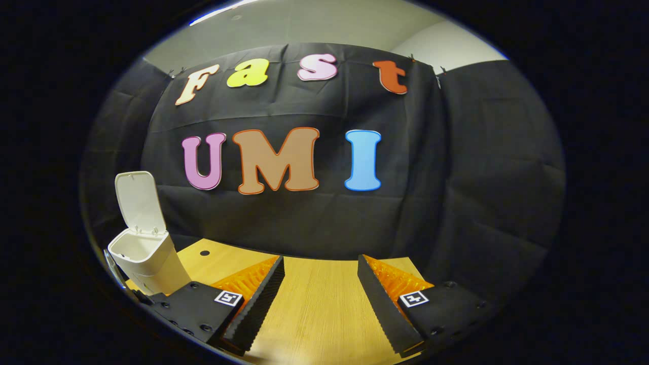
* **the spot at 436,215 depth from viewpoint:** 77.5 centimeters.
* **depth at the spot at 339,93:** 64.4 centimeters.
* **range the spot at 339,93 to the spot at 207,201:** 91.5 centimeters.
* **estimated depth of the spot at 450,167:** 72.5 centimeters.
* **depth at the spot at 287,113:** 66.1 centimeters.
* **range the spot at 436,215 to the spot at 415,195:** 22.2 centimeters.
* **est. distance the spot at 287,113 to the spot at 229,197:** 53.6 centimeters.
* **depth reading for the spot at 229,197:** 74.7 centimeters.
